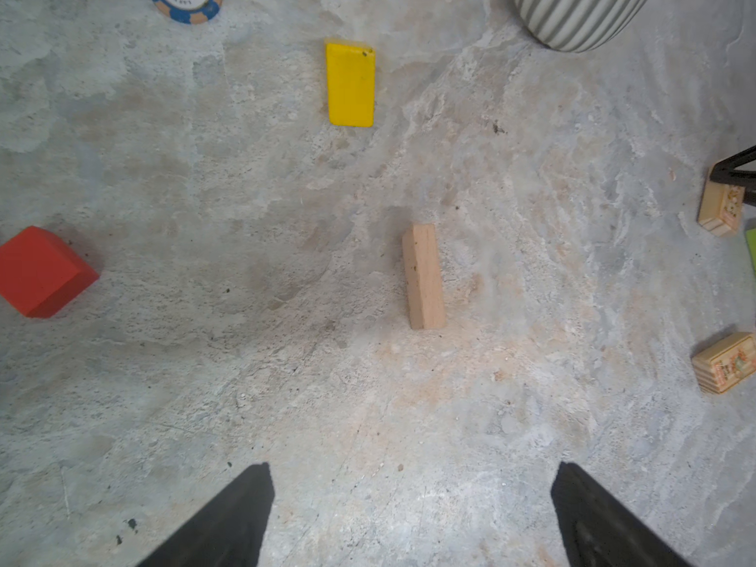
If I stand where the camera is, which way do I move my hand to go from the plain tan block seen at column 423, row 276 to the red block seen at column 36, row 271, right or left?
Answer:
left
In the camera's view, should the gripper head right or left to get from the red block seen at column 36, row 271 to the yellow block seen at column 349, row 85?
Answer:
right
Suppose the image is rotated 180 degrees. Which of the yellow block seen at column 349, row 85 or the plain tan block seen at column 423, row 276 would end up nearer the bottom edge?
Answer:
the yellow block
